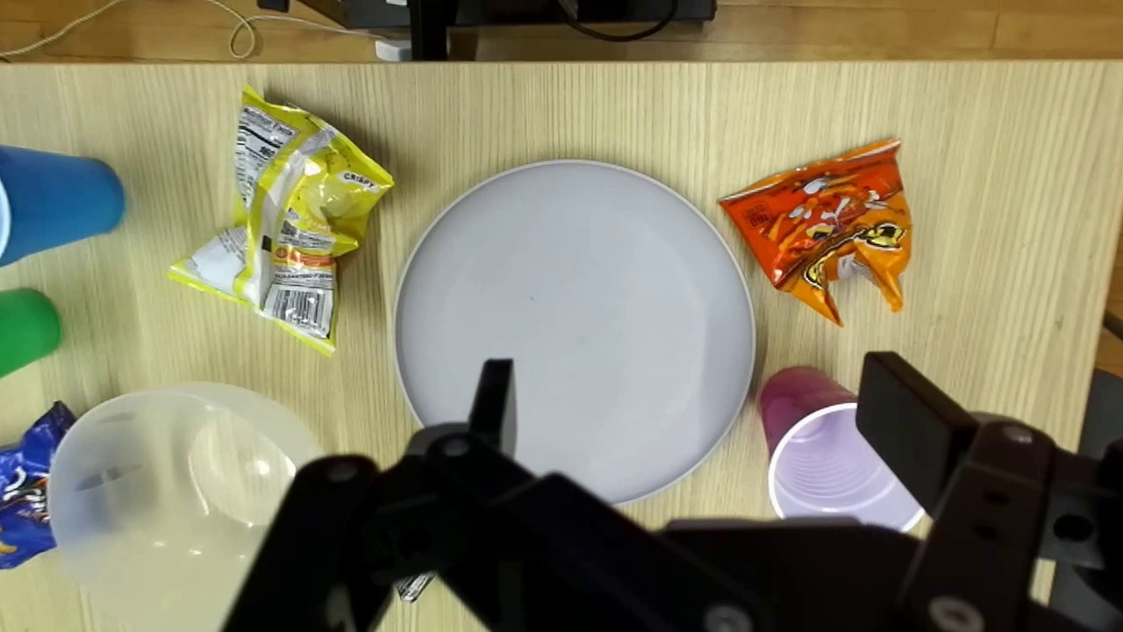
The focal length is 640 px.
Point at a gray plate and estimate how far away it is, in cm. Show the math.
Pixel: (570, 308)
Endpoints: (413, 248), (746, 390)
Apparent size = sqrt((746 - 413)**2 + (390 - 248)**2) = 362 px
Physical size ~ 26.3 cm
Depth = focal length * physical size / apparent size = 640 * 26.3 / 362 = 46.5 cm
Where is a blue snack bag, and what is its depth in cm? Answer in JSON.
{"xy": [27, 500], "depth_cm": 49.9}
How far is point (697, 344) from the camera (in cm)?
47.1
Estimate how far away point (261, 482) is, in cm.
53.2
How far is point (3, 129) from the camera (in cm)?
48.1
